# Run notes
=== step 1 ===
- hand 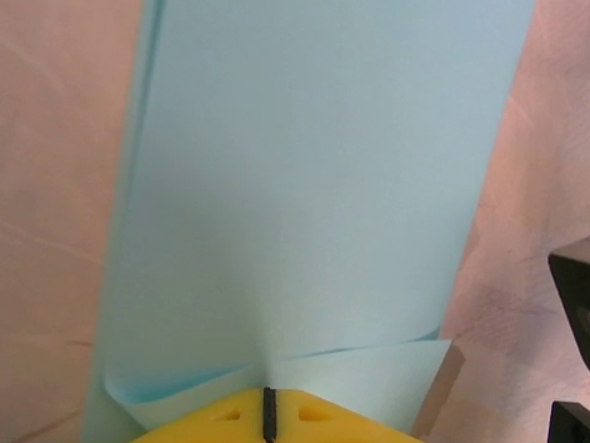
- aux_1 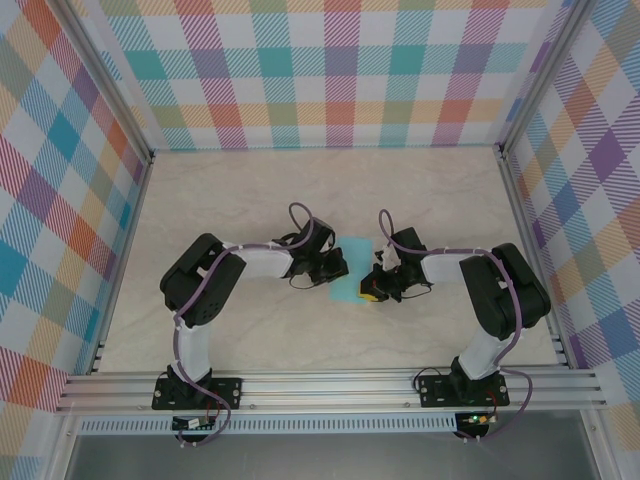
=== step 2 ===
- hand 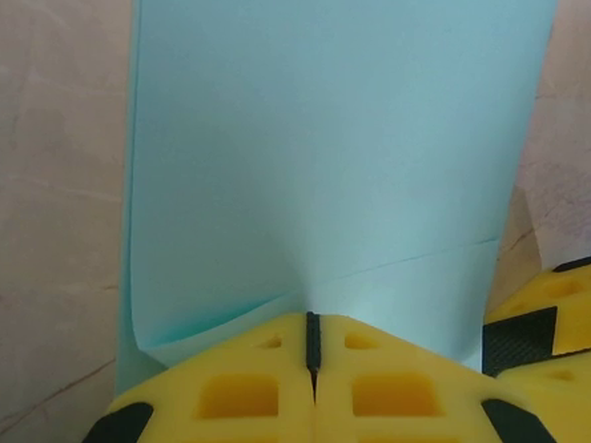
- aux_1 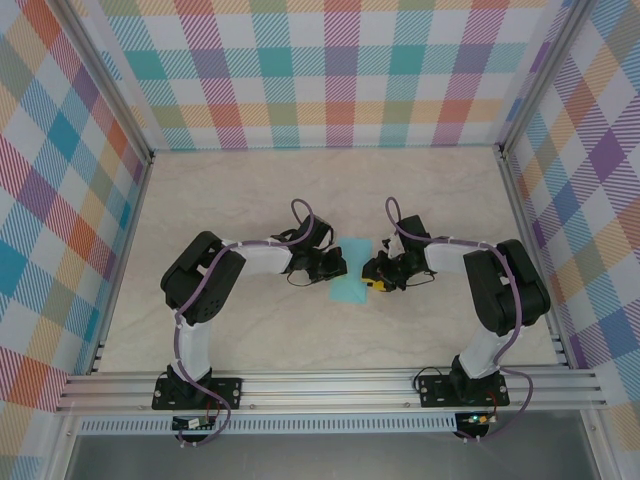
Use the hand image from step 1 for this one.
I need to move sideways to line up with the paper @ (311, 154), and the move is 0.7cm right.
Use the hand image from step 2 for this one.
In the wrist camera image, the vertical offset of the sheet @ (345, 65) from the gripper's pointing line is 4.7cm up.
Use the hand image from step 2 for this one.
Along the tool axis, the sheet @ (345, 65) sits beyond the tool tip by 1.5cm.
